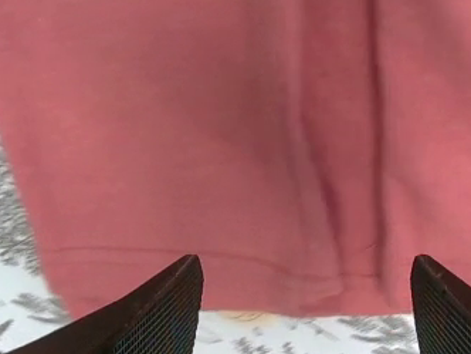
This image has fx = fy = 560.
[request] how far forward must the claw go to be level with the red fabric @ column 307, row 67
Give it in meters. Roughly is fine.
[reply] 0.06
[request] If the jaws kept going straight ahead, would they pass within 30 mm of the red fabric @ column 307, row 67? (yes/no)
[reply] Yes.
